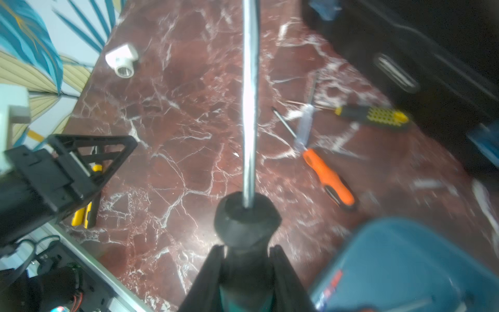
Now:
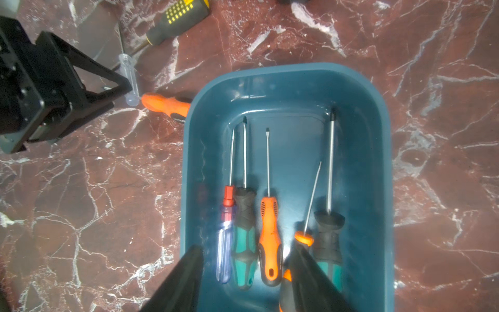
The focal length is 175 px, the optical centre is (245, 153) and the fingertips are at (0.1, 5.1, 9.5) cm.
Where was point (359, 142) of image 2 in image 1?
out of view
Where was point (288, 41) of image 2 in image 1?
[455, 206]
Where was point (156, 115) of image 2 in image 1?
[304, 164]
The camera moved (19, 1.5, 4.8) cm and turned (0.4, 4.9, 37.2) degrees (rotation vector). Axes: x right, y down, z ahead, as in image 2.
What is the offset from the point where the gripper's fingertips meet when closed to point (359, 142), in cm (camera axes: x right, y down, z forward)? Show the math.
Match in image 1: out of view, so can't triangulate
Depth by eye ≈ 16.3 cm
Right of the camera = (x - centre x) × depth / focal length = (359 - 245) × 16.3 / 175 = 10.6 cm
Down from the camera = (y - centre y) × depth / focal length = (142 - 153) × 16.3 / 175 = -1.0 cm
Offset = (right, down, depth) - fingertips = (10.6, -1.0, 16.3) - (0.1, 5.1, 9.5) = (10.5, -6.1, 6.8) cm
Between the fingers? no
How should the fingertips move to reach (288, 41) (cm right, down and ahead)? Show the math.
Match in image 1: (455, 206)
Lens distortion: small
With the camera's turn undone = (455, 206) rotated by (-0.4, -4.9, -37.2) degrees = (413, 81)
Shift in x = 413 - 288 = 125 px
Pixels from centre = 413 - 245 = 168 px
Depth = (focal length × move right - pixels from centre × move ahead) / shift = (175 × 19 - 168 × 4.8) / 125 = (3325 - 806.4) / 125 = 2518.6 / 125 = 20.1 cm
Right of the camera ≈ 5.0 cm
Down from the camera ≈ -12.1 cm
Offset = (right, down, depth) - fingertips = (5.0, -12.1, 20.1) - (0.1, 5.1, 9.5) = (4.9, -17.2, 10.6) cm
Between the fingers? no
